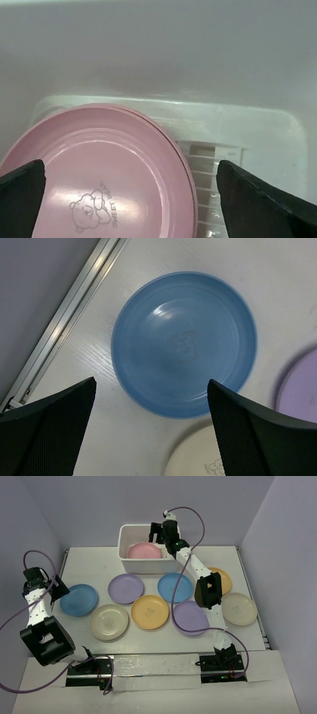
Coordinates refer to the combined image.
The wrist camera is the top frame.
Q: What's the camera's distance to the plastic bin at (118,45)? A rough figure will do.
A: 25 cm.
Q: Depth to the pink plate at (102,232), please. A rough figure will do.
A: 26 cm.
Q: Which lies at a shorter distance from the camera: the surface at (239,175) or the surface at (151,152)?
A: The surface at (239,175).
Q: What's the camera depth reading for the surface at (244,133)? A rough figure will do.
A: 30 cm.
